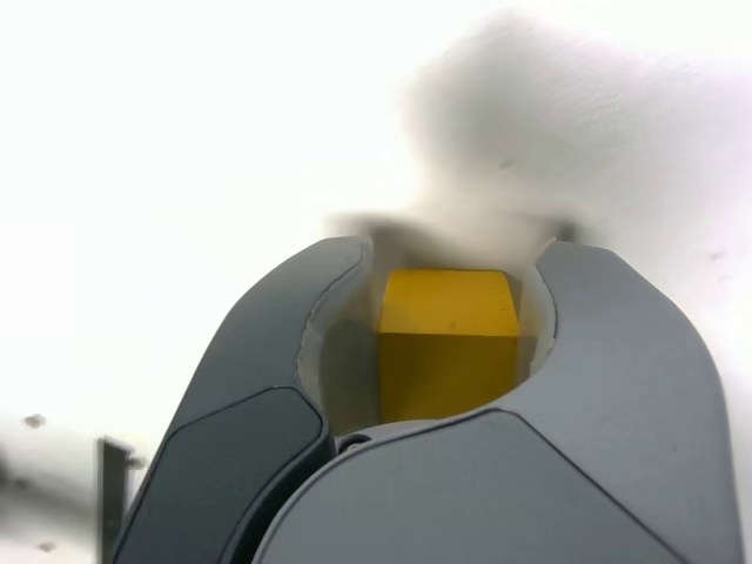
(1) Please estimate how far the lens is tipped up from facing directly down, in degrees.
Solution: 29°.
